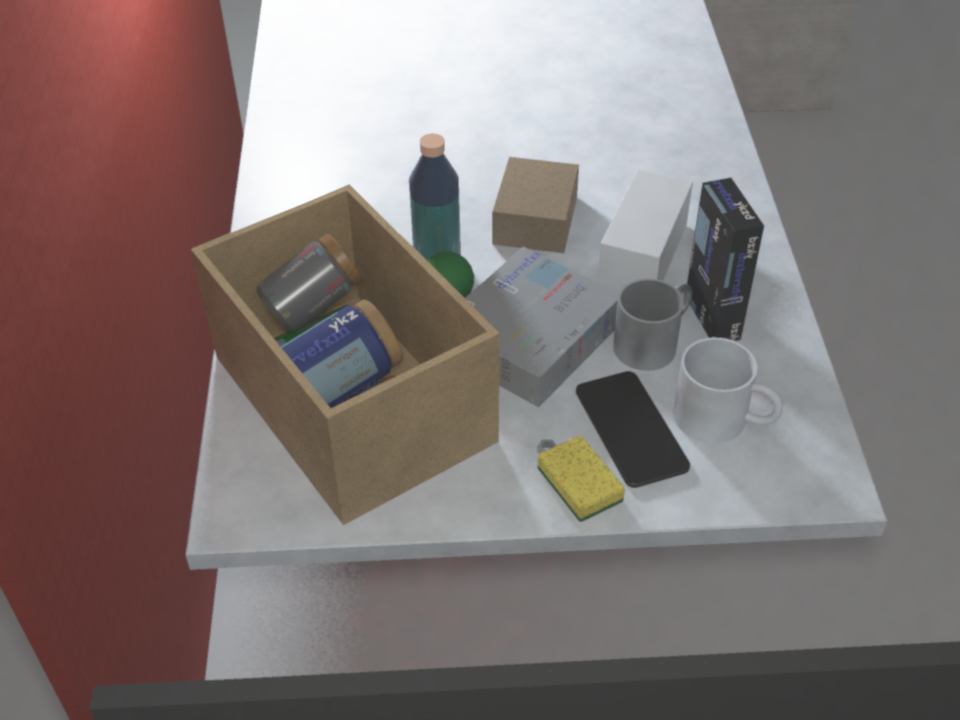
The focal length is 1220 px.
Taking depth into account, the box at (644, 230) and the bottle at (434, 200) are 0.26 metres apart.
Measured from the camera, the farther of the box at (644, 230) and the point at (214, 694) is the box at (644, 230).
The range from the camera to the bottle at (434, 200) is 1.46 metres.
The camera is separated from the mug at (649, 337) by 1.39 metres.
